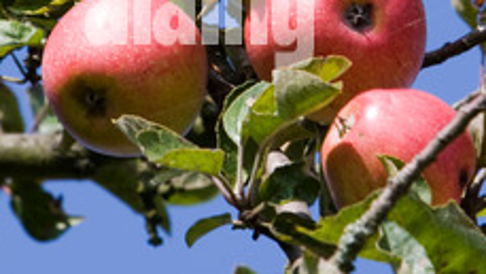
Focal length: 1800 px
distance from camera to the ripe apple at (340, 20): 72.9 cm.
